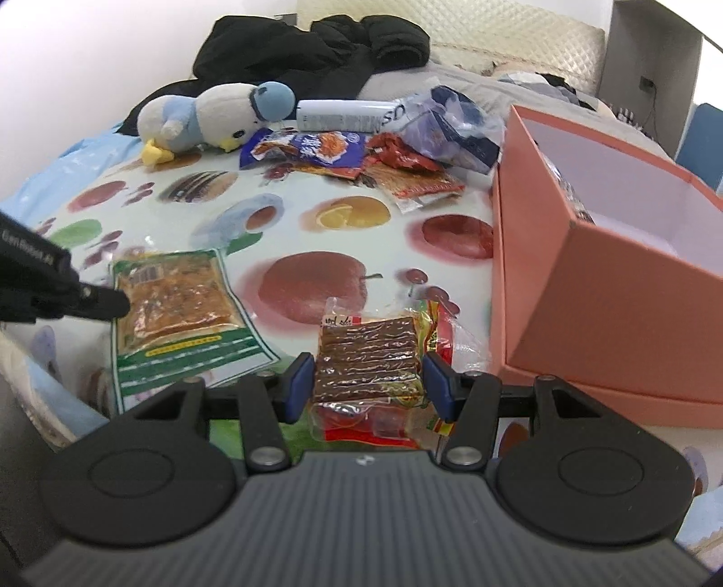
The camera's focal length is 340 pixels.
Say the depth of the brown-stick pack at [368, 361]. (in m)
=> Roughly 0.141 metres.
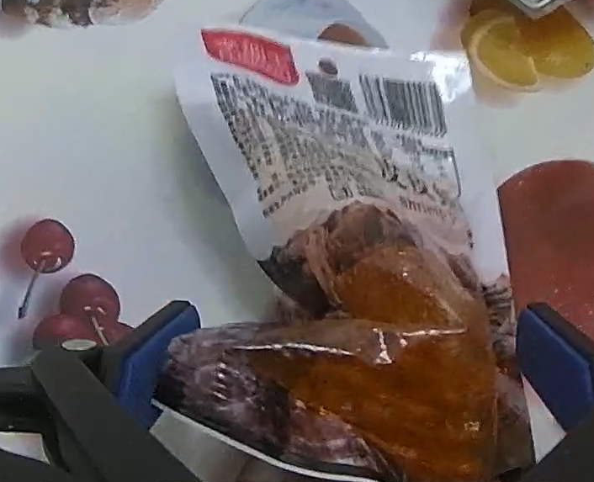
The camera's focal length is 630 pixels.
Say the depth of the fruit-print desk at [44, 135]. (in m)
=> Roughly 0.210 metres.
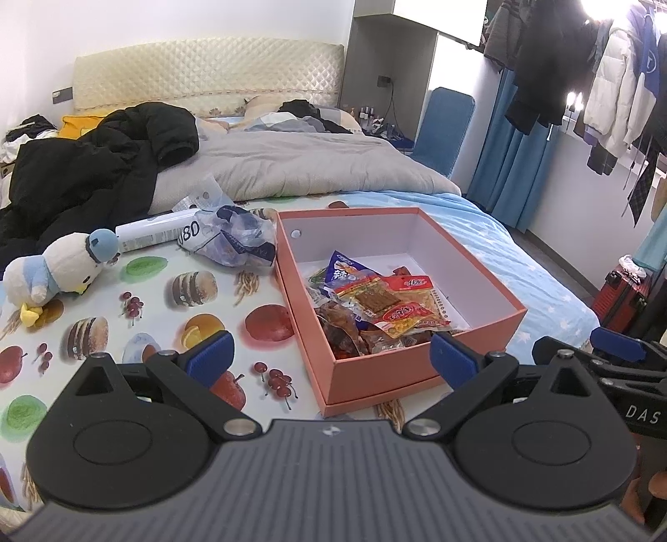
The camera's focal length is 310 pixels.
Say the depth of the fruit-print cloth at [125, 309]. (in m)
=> Roughly 0.452 metres.
